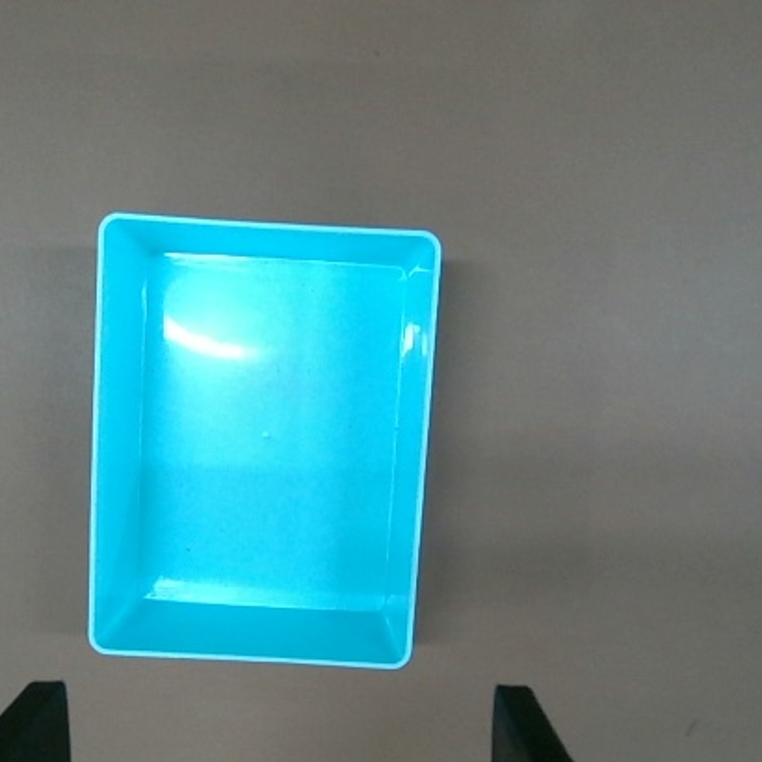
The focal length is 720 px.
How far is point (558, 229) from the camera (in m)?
0.61
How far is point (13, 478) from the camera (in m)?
0.62
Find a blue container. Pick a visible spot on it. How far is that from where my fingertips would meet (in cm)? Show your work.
Where the fingertips would meet: pixel (280, 726), depth ~ 16.4 cm
Blue container: pixel (264, 446), depth ~ 62.1 cm
Ahead = object depth - fingertip depth = 62.1 - 16.4 = 45.7 cm
Right of the fingertips ~ -4.2 cm
Down from the fingertips ~ -6.8 cm
Total distance = sqrt(ahead**2 + right**2 + down**2) = sqrt(45.7**2 + (-4.2)**2 + (-6.8)**2) = 46.4 cm
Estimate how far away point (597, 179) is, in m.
0.60
